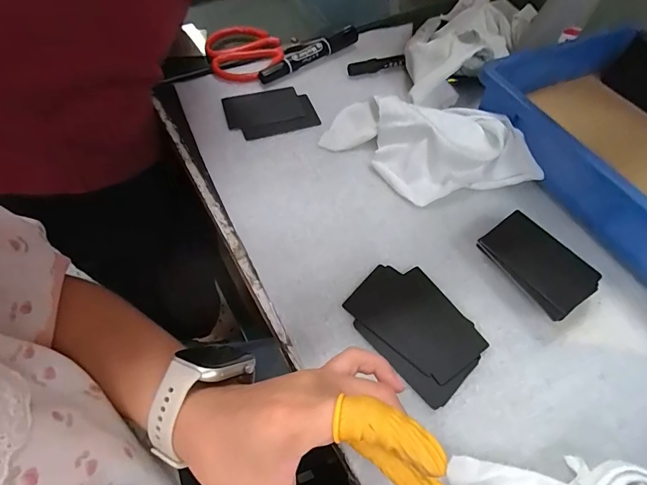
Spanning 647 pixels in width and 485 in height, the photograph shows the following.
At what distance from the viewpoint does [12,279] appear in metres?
0.220

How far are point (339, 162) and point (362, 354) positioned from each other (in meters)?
0.229

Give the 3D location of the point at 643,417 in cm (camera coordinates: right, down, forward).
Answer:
(23.1, 12.6, 28.9)

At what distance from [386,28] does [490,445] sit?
1.592 feet

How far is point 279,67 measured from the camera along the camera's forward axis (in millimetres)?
467

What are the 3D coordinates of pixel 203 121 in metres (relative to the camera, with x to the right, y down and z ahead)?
(-0.129, -0.130, 0.430)

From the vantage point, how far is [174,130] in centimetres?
42.4

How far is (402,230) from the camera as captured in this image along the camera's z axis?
0.368 metres

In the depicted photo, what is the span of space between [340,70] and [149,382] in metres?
0.393

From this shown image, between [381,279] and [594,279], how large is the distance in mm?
169

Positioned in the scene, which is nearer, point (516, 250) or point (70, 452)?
point (70, 452)

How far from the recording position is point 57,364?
228 millimetres

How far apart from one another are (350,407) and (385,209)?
234 mm

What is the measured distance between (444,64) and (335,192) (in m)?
0.180

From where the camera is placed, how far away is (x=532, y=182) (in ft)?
1.267

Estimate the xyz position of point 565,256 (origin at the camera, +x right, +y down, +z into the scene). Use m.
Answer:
(0.201, 0.012, 0.332)

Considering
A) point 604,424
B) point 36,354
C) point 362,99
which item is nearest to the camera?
point 36,354

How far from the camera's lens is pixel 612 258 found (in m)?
0.366

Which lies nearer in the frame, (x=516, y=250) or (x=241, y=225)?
(x=516, y=250)

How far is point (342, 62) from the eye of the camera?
1.587 feet

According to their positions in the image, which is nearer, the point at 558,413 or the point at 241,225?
the point at 558,413

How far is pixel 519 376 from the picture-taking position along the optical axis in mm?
302

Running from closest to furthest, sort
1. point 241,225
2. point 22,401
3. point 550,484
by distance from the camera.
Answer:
point 22,401 → point 550,484 → point 241,225
